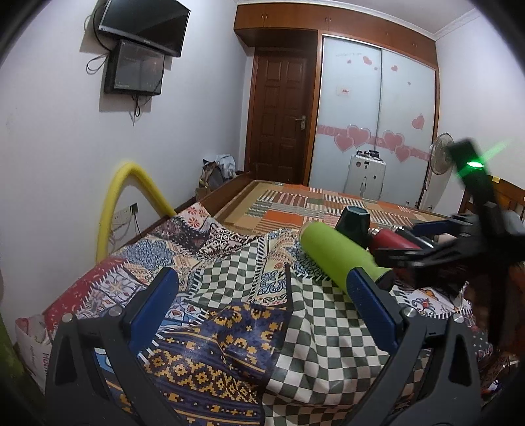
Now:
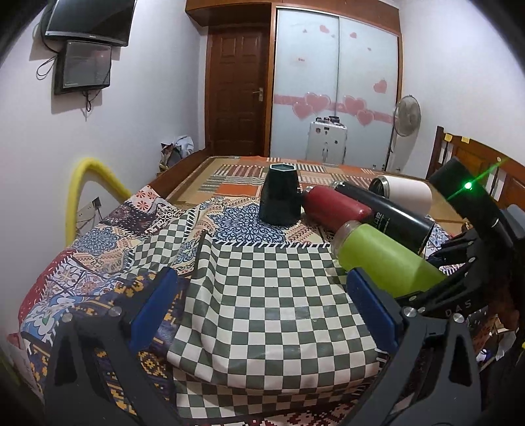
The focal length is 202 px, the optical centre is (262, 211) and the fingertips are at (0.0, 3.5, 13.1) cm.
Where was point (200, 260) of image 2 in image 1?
[293, 293]
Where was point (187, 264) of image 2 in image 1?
[277, 295]
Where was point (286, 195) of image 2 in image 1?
[359, 237]
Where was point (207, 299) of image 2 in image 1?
[308, 329]
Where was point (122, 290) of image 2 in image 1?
[224, 321]
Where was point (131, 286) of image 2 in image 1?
[231, 317]
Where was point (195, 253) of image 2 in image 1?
[284, 285]
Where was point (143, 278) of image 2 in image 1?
[240, 308]
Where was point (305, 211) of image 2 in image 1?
[369, 252]
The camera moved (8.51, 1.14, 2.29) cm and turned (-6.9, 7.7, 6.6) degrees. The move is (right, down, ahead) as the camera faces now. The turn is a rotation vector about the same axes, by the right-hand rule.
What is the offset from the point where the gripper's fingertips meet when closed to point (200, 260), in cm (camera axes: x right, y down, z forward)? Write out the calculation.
Same point in image 1: (293, 293)
Lens distortion: too large to triangulate
Depth by eye ≈ 21.3 cm
Right of the camera ≈ -7.0 cm
Down from the camera ≈ 5.5 cm
From the fingertips = (right, down, depth) - fingertips = (-7.0, 5.5, 21.3) - (0.0, 3.5, 13.1) = (-7.0, 2.0, 8.2) cm
If I closed now, would that point be between the fingertips? no
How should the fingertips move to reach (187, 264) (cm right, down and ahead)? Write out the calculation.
Same point in image 1: (277, 295)
Lens distortion: too large to triangulate
Depth by eye ≈ 22.3 cm
Right of the camera ≈ -9.0 cm
Down from the camera ≈ 6.3 cm
From the fingertips = (right, down, depth) - fingertips = (-9.0, 6.3, 22.3) - (0.0, 3.5, 13.1) = (-9.0, 2.8, 9.2) cm
If I closed now, would that point be between the fingertips? no
